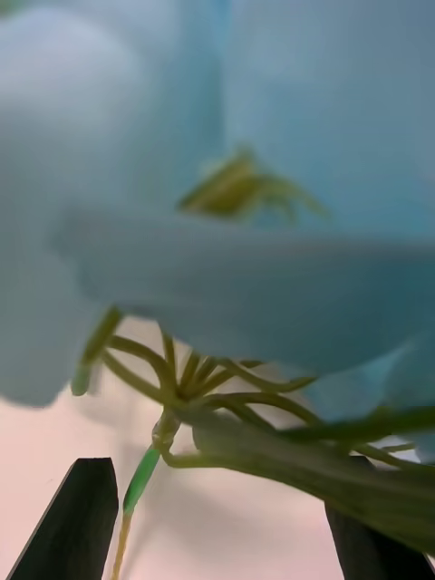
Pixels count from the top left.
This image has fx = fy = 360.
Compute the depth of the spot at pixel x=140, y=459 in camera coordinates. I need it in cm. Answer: roughly 11.8 centimeters
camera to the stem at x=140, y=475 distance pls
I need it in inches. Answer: roughly 4.7 inches
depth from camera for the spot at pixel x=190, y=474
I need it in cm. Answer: roughly 11.6 centimeters
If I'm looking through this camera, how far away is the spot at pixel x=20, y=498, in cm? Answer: roughly 13.3 centimeters
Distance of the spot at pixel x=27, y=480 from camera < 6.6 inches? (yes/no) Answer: yes
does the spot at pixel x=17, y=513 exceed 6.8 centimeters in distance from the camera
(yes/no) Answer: yes
